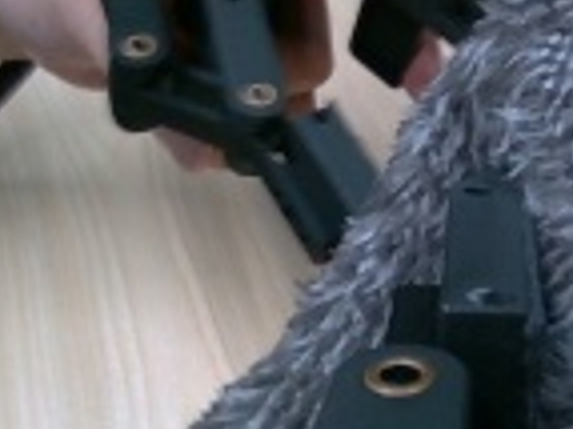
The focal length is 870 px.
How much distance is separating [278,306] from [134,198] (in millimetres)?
86

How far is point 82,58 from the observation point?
0.823ft

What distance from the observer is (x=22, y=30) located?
0.263m

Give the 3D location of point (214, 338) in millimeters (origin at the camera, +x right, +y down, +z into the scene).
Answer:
(-21, 39, 286)

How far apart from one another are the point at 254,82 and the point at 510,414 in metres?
0.100

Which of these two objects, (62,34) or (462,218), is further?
(62,34)

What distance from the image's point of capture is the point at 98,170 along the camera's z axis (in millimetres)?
364

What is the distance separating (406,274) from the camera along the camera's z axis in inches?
3.55

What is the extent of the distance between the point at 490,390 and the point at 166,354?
222 mm

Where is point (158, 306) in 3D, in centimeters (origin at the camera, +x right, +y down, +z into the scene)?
(-4.0, 3.0, 30.2)

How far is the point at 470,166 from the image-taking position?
0.306 feet

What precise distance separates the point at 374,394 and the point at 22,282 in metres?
0.274

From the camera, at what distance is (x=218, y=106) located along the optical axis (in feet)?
0.540

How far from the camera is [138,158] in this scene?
1.198 ft

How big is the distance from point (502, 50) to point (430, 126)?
0.012 metres

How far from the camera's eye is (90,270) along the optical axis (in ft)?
1.055

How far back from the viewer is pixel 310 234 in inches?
6.32

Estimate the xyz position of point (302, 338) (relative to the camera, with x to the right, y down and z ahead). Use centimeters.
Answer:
(0.2, 1.3, 9.2)
